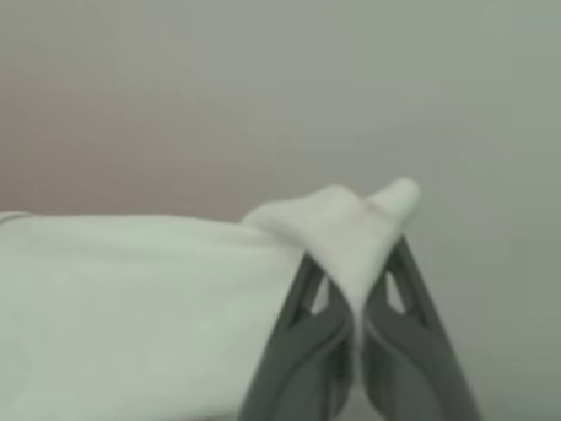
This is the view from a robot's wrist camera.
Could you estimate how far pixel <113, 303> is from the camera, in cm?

15 cm

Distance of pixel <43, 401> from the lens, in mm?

159 mm

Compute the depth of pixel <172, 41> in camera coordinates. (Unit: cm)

30 cm

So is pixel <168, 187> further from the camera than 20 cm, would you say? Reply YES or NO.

YES

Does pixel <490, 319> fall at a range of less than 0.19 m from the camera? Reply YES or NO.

NO

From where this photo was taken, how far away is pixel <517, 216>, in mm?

328 mm

